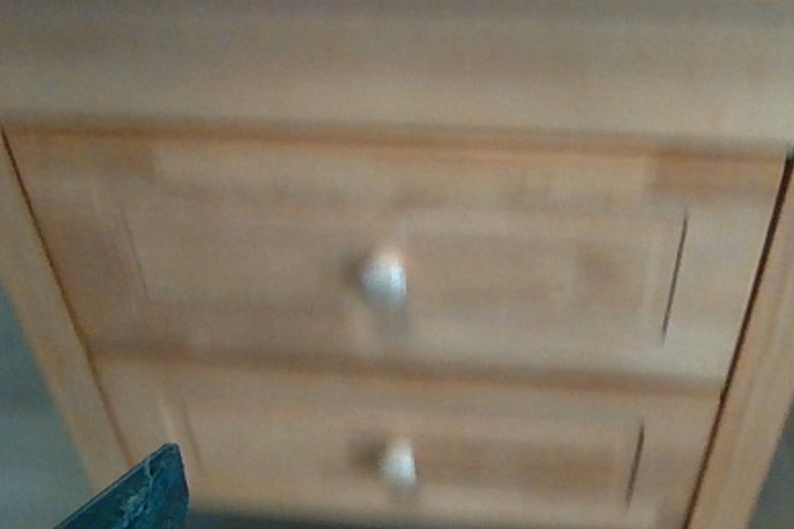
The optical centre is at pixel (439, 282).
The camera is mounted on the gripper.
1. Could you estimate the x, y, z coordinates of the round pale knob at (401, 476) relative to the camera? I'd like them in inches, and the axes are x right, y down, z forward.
-1.0, 4.9, 20.5
